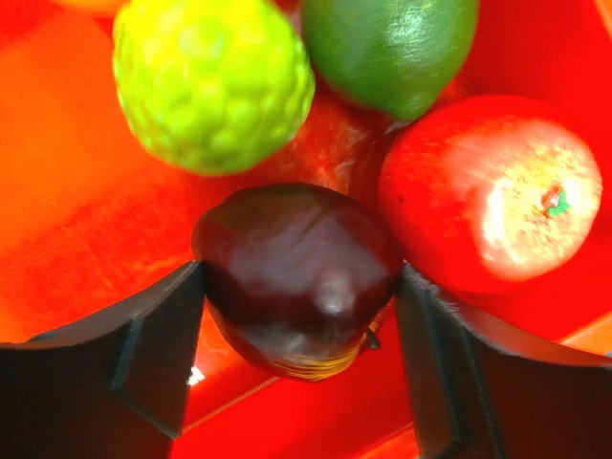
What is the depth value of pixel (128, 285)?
around 196mm
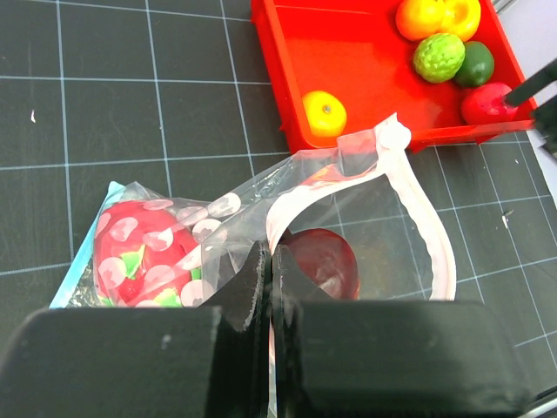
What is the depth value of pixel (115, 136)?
around 393mm
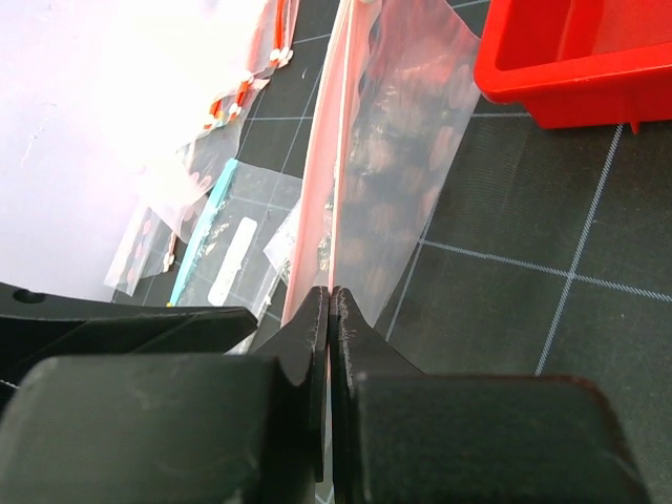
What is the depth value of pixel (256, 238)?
around 460mm
